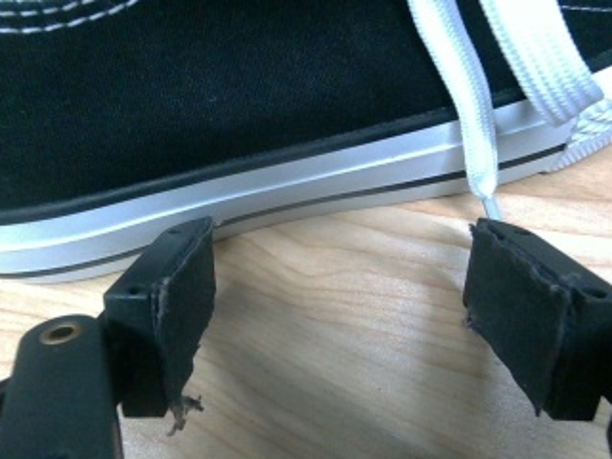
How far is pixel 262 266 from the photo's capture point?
0.372ft

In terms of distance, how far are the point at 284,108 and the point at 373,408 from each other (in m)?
0.071

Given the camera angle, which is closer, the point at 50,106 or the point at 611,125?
the point at 50,106

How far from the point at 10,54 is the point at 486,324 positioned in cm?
10.0

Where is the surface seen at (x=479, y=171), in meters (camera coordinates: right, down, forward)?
(0.042, -0.014, 0.102)

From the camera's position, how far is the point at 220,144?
8.7 cm

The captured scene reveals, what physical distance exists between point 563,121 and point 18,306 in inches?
5.39

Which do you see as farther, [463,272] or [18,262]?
[463,272]

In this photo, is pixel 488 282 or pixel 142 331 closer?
pixel 142 331

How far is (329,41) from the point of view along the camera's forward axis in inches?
3.46

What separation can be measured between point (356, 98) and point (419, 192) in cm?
3.8

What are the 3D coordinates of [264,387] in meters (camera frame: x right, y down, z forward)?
(-0.010, 0.037, 0.098)

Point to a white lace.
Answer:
[471,115]

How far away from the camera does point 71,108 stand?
75 millimetres

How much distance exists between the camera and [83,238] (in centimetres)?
9.0

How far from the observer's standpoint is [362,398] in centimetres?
9.7

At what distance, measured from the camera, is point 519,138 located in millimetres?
105

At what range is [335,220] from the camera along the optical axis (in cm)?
12.0
